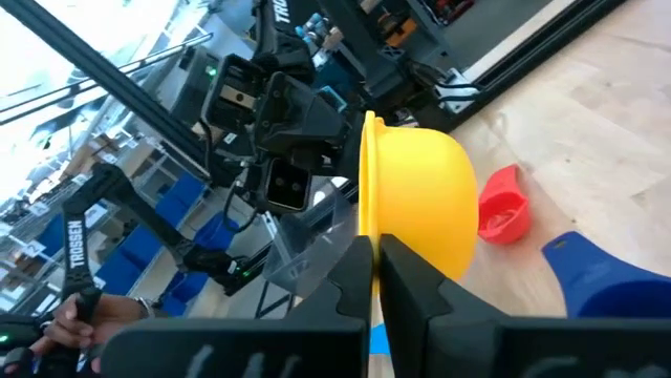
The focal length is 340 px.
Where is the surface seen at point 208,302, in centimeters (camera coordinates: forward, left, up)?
(294.5, 112.6, -98.0)

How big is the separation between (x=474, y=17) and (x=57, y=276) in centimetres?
431.6

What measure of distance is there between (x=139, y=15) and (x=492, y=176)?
504.2cm

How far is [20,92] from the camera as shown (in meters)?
3.445

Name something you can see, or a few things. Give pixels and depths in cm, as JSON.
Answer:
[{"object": "blue cup", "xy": [614, 289], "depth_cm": 19.9}]

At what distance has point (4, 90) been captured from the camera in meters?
3.308

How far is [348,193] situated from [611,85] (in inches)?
16.62

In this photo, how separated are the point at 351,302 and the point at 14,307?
355.4 cm

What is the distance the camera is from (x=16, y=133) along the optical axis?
3.433 meters

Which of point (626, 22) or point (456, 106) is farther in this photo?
point (456, 106)

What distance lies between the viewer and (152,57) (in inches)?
173.11

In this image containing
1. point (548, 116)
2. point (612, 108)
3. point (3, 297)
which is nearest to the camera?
point (612, 108)

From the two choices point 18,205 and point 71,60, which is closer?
point 71,60

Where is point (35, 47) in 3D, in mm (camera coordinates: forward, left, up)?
(3354, 3020, 1426)

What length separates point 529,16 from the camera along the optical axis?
8.232 feet

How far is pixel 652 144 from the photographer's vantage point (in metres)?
0.302

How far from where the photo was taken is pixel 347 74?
254.1 centimetres

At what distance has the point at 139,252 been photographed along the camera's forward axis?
119.95 inches
